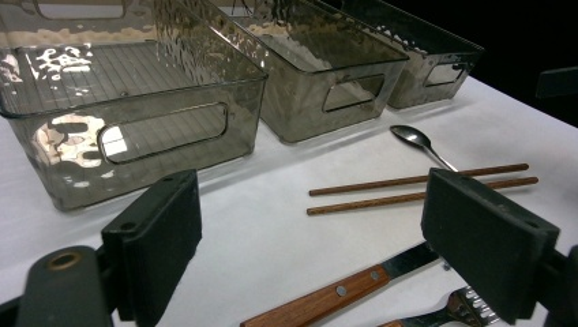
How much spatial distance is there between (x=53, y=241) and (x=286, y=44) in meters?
0.413

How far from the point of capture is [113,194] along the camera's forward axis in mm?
200

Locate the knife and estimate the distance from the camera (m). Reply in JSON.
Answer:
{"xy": [341, 289], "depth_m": 0.179}

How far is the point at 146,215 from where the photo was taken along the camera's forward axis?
6.3cm

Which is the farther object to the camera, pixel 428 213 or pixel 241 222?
pixel 241 222

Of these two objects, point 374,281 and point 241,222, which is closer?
point 374,281

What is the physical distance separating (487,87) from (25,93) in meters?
0.647

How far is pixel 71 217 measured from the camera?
0.187 metres

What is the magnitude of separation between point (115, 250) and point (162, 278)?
14 mm

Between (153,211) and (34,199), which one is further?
(34,199)

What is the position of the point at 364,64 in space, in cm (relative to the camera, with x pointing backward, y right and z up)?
(-27.5, 7.0, 9.2)

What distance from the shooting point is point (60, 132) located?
0.155 metres

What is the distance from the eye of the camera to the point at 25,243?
0.558ft

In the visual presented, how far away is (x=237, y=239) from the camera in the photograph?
20.1 cm

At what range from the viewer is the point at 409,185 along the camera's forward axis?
27.8 centimetres

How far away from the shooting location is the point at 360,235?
0.224 metres

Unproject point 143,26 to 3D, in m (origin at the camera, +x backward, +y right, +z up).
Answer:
(-0.381, -0.188, 0.178)

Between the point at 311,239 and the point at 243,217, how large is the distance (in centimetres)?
5.2
